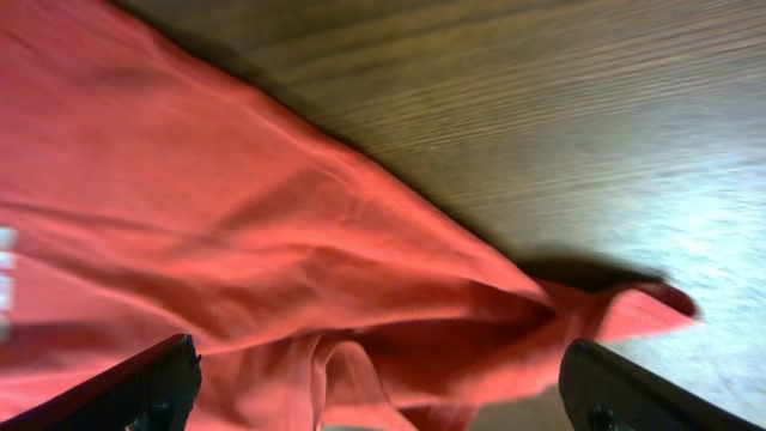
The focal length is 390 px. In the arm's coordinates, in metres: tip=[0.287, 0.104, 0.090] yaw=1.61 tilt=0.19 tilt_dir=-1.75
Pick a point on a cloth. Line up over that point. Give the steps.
Cloth: pixel (200, 222)
Spot straight below the gripper: (418, 213)
Offset right in the picture ≈ -0.118 m
Offset up in the picture ≈ -0.015 m
Picture right, in the arm's axes = (cos(yaw), sin(yaw)) = (cos(1.61), sin(1.61)) = (-0.039, 0.999)
Picture up, in the arm's axes = (-sin(yaw), cos(yaw)) = (-0.999, -0.039)
Move = offset right * picture right + offset up * picture up = -0.118 * (-0.039, 0.999) + (-0.015) * (-0.999, -0.039) = (0.020, -0.117) m
Target = tip + move = (0.287, 0.104) + (0.020, -0.117) = (0.307, -0.013) m
Length of the move = sqrt(0.020^2 + (-0.117)^2) = 0.119 m
Already lined up (within 0.02 m)? 0.119 >= 0.02, so no
